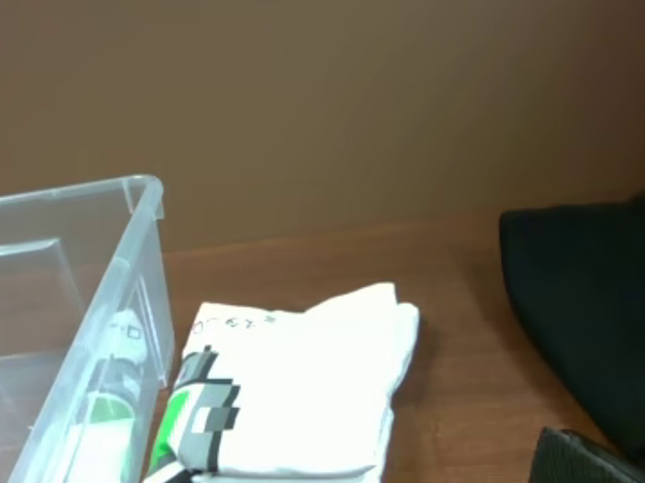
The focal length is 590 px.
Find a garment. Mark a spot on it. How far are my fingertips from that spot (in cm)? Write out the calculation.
Where the fingertips would meet: at (264, 454), depth ≈ 9.5 cm
Garment: at (277, 415), depth ≈ 33.2 cm
Forward = object depth - fingertip depth = 33.2 - 9.5 = 23.7 cm
Right of the fingertips ≈ 0.7 cm
Down from the fingertips ≈ 6.5 cm
Distance = sqrt(forward^2 + right^2 + down^2) = sqrt(23.7^2 + 0.7^2 + 6.5^2) = 24.6 cm
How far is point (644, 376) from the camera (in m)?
0.314
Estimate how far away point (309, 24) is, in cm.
52.7
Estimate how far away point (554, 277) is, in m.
0.397
